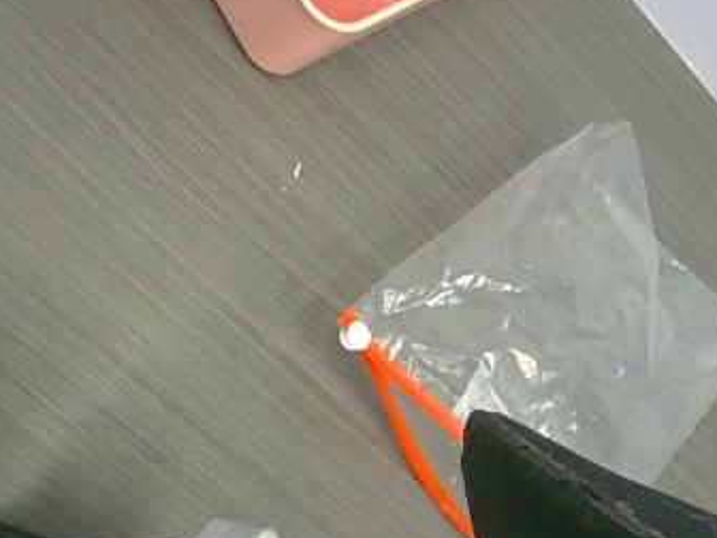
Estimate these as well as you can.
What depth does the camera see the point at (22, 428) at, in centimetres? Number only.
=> 40.6
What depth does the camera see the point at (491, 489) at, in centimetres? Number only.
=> 14.1
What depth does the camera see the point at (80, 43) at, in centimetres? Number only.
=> 47.3
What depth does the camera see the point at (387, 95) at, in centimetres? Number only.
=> 58.9
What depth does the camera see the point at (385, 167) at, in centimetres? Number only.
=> 57.3
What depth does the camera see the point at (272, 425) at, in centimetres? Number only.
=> 48.4
